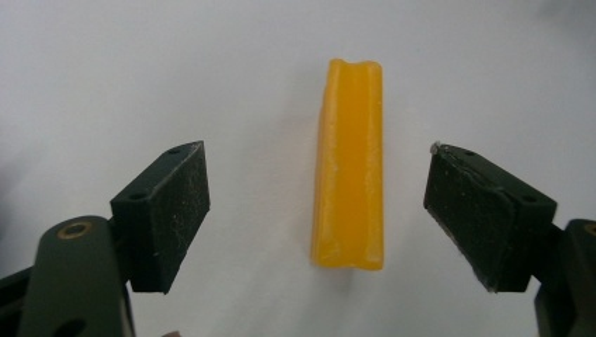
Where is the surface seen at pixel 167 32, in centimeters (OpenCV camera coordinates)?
(-10.7, -11.2, 25.1)

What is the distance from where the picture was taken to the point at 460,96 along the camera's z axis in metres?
0.236

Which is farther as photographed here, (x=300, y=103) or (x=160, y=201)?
(x=300, y=103)

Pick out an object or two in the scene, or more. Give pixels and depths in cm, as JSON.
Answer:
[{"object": "block", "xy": [350, 164], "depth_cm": 15.1}]

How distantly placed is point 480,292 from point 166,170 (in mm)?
207

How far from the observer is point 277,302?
0.191 metres

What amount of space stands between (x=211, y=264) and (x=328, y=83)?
0.135m

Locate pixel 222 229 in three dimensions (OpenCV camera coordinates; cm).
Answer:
(-5.0, 4.2, 20.5)

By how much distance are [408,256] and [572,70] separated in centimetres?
20.7

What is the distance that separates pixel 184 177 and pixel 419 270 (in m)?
0.170

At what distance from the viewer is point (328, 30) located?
0.249 metres

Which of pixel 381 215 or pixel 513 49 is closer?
pixel 381 215

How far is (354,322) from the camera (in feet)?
0.619

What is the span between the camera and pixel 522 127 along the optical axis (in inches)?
9.05

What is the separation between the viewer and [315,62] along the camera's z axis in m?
0.241

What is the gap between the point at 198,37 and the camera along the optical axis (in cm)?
24.9

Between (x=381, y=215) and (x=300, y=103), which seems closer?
(x=381, y=215)

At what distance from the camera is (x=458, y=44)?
9.73 inches
